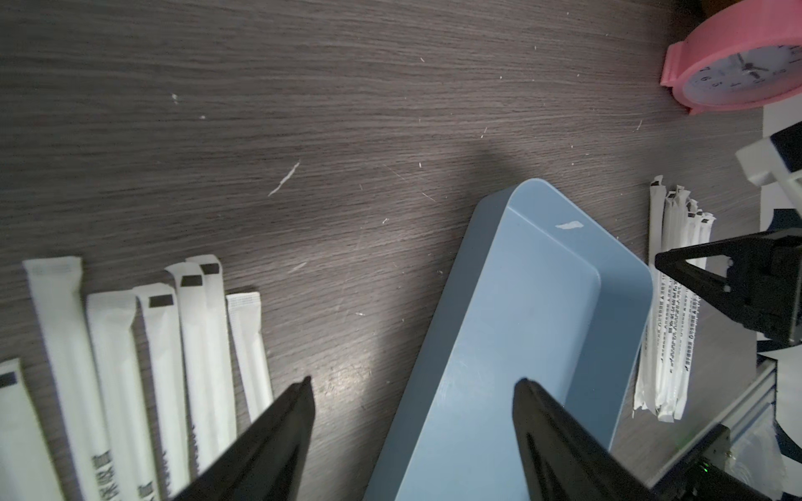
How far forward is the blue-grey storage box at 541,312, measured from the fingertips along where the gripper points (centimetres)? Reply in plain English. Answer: The remaining forward travel before the fingers are even with the blue-grey storage box at 541,312 is 12.3 centimetres.
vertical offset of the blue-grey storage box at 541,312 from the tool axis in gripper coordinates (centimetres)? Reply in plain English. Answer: The up/down offset of the blue-grey storage box at 541,312 from the tool axis, in the gripper frame, is 6.7 centimetres down.
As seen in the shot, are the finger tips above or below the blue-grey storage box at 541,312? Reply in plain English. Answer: In the shot, the finger tips are below the blue-grey storage box at 541,312.
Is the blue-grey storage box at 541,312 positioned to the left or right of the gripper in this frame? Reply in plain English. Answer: With respect to the fingers, the blue-grey storage box at 541,312 is located on the right.
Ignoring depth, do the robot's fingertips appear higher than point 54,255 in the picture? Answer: No.
